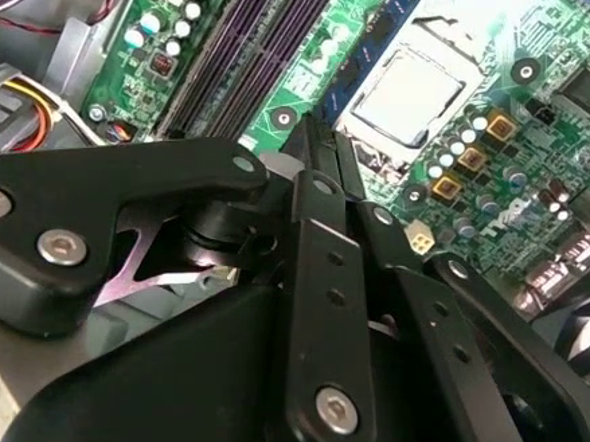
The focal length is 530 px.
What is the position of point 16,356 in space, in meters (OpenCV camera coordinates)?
(-0.036, 0.017, 0.068)

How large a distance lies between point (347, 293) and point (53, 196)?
0.157 ft

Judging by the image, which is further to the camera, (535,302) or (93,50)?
(535,302)

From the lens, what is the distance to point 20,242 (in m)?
0.069

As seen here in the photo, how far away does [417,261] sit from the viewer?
0.120 meters

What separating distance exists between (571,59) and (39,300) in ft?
0.753

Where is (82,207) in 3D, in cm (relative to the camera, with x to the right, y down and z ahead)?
(-3.2, -0.2, 8.0)

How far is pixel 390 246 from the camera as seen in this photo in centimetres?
11.8

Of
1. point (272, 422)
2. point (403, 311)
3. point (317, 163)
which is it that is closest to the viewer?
point (272, 422)

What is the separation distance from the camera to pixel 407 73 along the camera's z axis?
222 millimetres

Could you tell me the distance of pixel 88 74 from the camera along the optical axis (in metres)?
0.234

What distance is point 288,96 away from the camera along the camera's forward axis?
23.3cm

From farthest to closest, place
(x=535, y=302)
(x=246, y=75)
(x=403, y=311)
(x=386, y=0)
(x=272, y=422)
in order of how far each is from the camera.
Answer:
(x=535, y=302) > (x=246, y=75) > (x=386, y=0) > (x=403, y=311) > (x=272, y=422)

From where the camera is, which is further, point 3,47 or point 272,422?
point 3,47

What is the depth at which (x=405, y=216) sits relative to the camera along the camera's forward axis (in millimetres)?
269

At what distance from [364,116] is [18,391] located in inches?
7.60

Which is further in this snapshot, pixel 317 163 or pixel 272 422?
pixel 317 163

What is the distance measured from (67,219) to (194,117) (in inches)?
6.51

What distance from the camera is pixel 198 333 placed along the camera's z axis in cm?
7.4

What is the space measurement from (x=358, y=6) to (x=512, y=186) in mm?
112

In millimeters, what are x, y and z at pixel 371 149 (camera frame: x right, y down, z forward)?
(35, -33, 244)

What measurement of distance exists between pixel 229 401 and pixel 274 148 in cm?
19.0

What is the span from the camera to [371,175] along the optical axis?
256 millimetres
